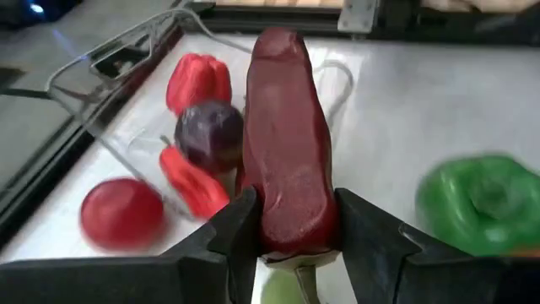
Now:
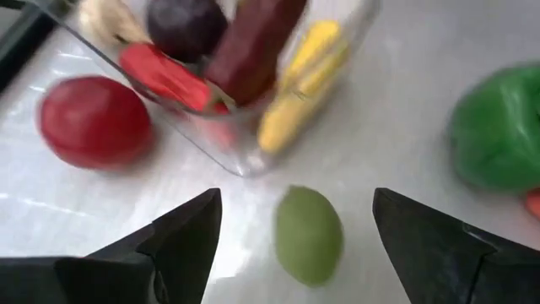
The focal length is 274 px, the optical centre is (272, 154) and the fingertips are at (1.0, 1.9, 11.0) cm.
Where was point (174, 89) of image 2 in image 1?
[194, 186]
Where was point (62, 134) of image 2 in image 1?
[97, 226]
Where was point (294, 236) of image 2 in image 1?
out of view
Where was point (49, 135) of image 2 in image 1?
[87, 228]
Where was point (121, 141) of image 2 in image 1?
[140, 229]
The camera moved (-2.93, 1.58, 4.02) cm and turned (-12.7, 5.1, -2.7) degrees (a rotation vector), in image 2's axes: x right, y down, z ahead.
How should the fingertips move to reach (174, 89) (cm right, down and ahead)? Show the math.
Match in image 1: (194, 186)
Lens distortion: small
Without the rotation = (194, 186) rotated by (12.7, -5.1, 2.7) degrees = (167, 121)
Shift in y = 121 - 89 = 32 px
Pixels from centre = 121 - 154 = -33 px
Depth = (focal length * move down - pixels from centre * move ahead) / shift = (274 * 1.58 - (-33) * 4.02) / 32 = (432.92 - (-132.66)) / 32 = 565.58 / 32 = 17.7 cm
Right of the camera = (x - centre x) * depth / focal length = (174 - 272) * 17.7 / 274 = -6.3 cm
Down from the camera = (y - centre y) * depth / focal length = (89 - 154) * 17.7 / 274 = -4.2 cm
From the fingertips = (right, down, depth) - fingertips = (-6.3, -4.2, 17.7) - (1.0, 1.9, 11.0) = (-7.3, -6.1, 6.7) cm
Would closing now pinch that exact spot? no
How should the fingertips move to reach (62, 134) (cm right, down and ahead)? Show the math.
Match in image 1: (97, 226)
Lens distortion: small
Without the rotation = (97, 226) rotated by (12.7, -5.1, 2.7) degrees = (65, 157)
Shift in y = 157 - 134 = 23 px
Pixels from centre = 157 - 154 = 3 px
Depth = (focal length * move down - pixels from centre * move ahead) / shift = (274 * 1.58 - 3 * 4.02) / 23 = (432.92 - 12.06) / 23 = 420.86 / 23 = 18.3 cm
Right of the camera: about -14.2 cm
Down from the camera: about -1.3 cm
From the fingertips = (right, down, depth) - fingertips = (-14.2, -1.3, 18.3) - (1.0, 1.9, 11.0) = (-15.2, -3.2, 7.3) cm
Would closing now pinch that exact spot? no
